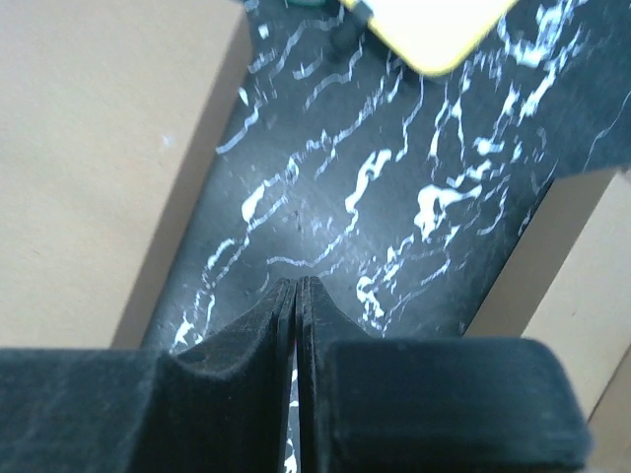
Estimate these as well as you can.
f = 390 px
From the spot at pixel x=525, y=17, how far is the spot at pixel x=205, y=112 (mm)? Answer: Around 252 mm.
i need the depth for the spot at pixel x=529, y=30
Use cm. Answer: About 29.0 cm.
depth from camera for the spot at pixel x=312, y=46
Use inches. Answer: It's roughly 10.8 in from the lens.
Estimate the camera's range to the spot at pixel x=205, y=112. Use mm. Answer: I'd say 213 mm.
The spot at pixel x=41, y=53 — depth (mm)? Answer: Maybe 198 mm.
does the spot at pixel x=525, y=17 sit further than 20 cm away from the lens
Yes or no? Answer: yes
